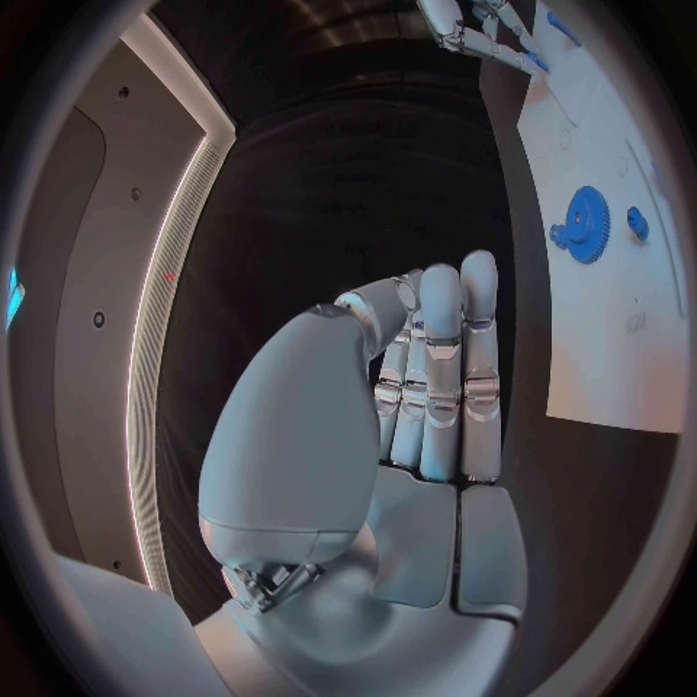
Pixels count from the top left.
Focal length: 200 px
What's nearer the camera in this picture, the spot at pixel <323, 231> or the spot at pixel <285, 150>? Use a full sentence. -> Comparing the spot at pixel <323, 231> with the spot at pixel <285, 150>, the nearer to the camera is the spot at pixel <323, 231>.
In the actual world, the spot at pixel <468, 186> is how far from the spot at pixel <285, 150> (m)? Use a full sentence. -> A string stretched from the spot at pixel <468, 186> to the spot at pixel <285, 150> would measure 0.945 m.
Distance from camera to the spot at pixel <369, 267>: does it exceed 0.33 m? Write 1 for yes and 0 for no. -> 1
